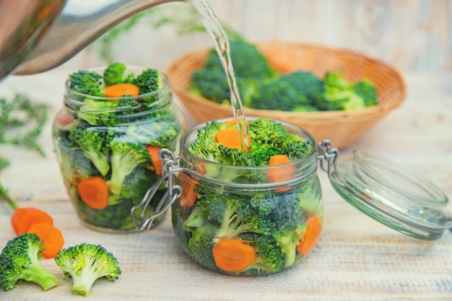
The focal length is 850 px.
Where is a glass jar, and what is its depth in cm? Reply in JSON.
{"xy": [284, 205], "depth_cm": 53.7}
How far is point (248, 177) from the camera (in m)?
0.531
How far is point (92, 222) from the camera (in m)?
0.610
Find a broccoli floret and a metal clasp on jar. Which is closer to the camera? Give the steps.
Broccoli floret: pixel (242, 73), depth ~ 84.7 cm
Metal clasp on jar: pixel (151, 192), depth ~ 57.2 cm
Depths: 57.2 < 84.7
Closer to the camera: metal clasp on jar
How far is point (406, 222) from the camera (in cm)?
56.8
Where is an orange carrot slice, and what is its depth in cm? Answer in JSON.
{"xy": [233, 255], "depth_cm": 53.9}
